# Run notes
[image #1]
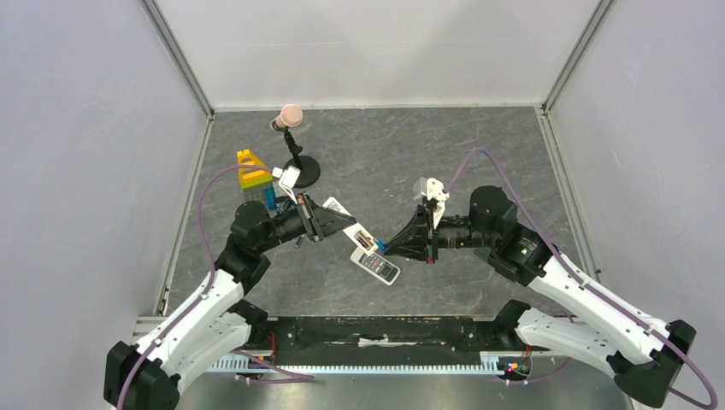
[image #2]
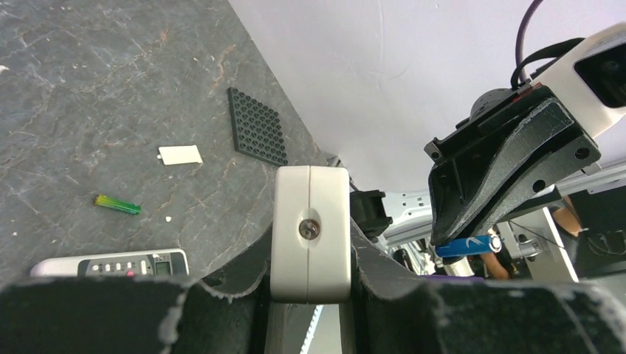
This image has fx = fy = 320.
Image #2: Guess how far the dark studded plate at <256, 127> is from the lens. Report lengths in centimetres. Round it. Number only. 58
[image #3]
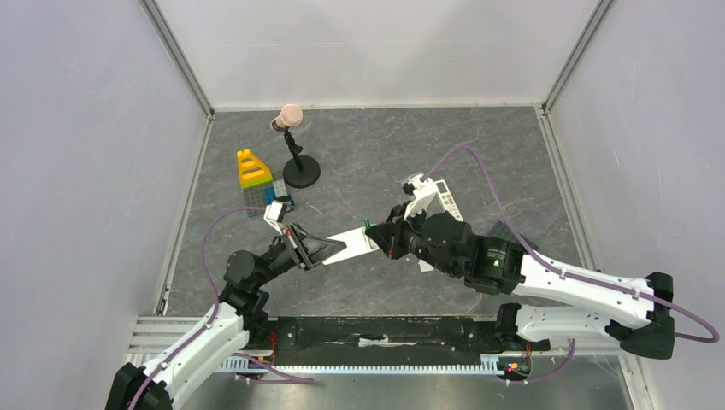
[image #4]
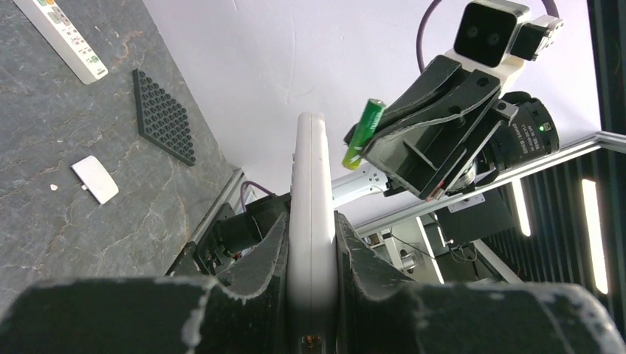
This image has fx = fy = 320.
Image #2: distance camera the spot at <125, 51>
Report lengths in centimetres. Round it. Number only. 41
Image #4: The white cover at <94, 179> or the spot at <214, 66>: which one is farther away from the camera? spot at <214, 66>
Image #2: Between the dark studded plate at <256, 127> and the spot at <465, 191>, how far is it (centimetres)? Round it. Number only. 43
